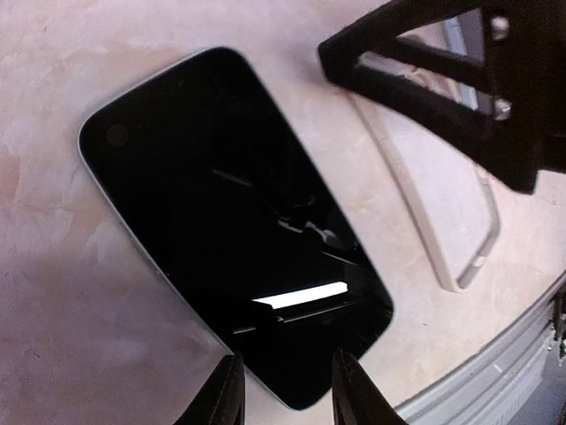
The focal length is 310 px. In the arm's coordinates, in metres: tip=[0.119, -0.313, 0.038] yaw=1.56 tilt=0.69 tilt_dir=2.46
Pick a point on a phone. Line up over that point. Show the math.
Phone: pixel (197, 159)
Spot straight below the gripper: (258, 345)
Offset right in the picture ~ -0.023 m
Offset up in the picture ~ 0.072 m
Picture right, in the arm's axes = (cos(yaw), sin(yaw)) = (cos(1.56), sin(1.56)) = (0.011, 1.000)
Picture up, in the arm's axes = (-sin(yaw), cos(yaw)) = (-1.000, 0.011)
Move = offset right * picture right + offset up * picture up = -0.023 * (0.011, 1.000) + 0.072 * (-1.000, 0.011) = (-0.072, -0.022) m
Target = tip + move = (0.119, -0.313) + (-0.072, -0.022) = (0.047, -0.335) m
Distance to move = sqrt((-0.072)**2 + (-0.022)**2) = 0.075 m
Already lined up (within 0.02 m)? 0.075 >= 0.02, so no
